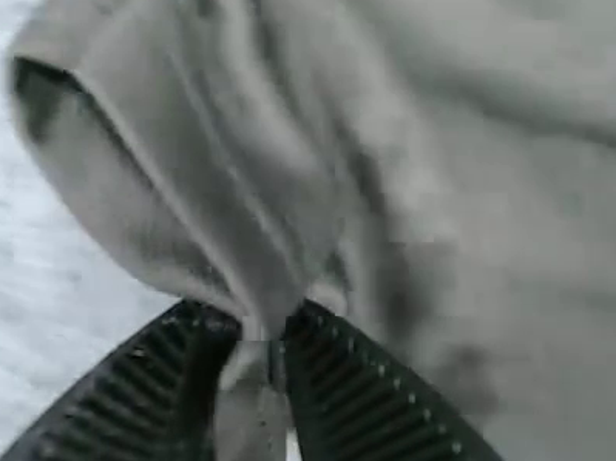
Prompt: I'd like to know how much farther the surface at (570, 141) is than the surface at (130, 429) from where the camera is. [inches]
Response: About 1.0 in

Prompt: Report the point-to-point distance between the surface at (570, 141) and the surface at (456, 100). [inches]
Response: About 0.8 in

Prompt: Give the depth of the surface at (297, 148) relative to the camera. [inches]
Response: About 4.7 in

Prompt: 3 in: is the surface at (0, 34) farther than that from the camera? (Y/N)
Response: Y

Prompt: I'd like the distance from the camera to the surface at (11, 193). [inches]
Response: About 5.5 in

